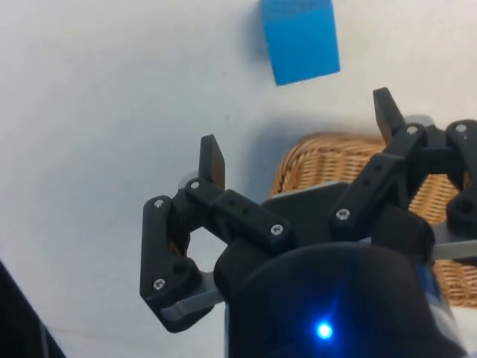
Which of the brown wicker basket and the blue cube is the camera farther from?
The brown wicker basket is deeper.
